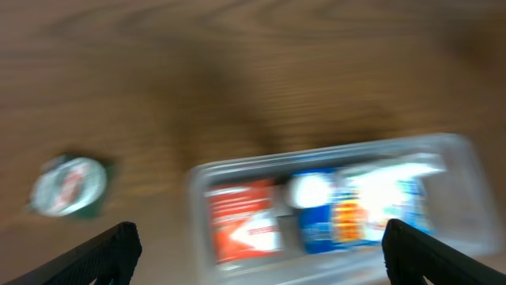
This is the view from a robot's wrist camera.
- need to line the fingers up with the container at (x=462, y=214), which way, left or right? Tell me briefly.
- I'm going with right.
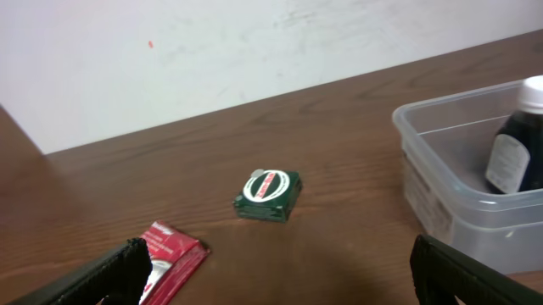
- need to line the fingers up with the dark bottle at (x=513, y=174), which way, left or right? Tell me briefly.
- I'm going with right.
